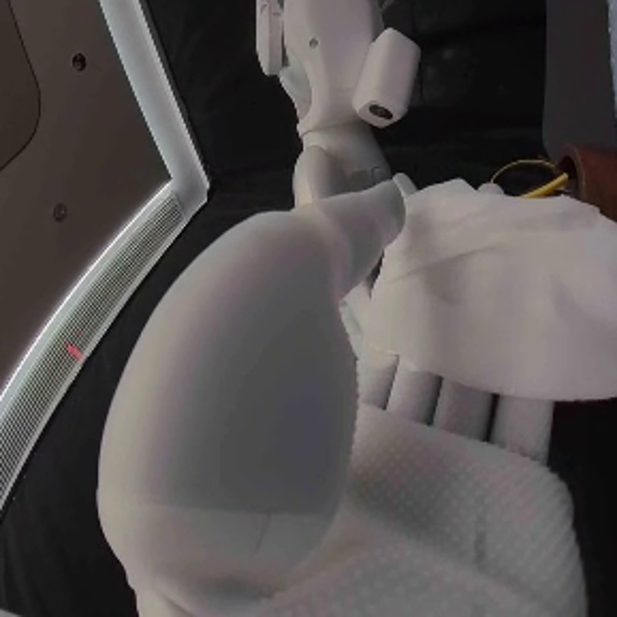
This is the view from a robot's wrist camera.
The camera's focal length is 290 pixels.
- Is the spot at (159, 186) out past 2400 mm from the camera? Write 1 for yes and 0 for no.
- 0
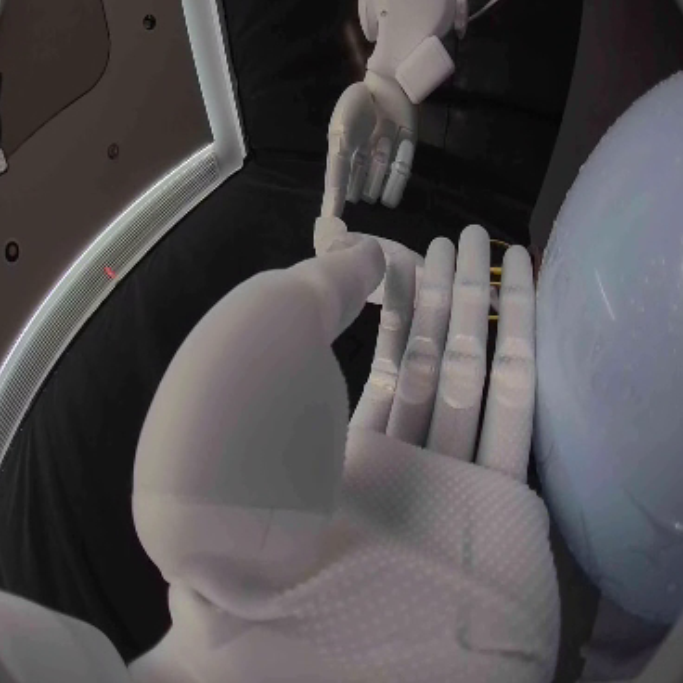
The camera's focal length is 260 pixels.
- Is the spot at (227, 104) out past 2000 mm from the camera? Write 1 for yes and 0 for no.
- 0
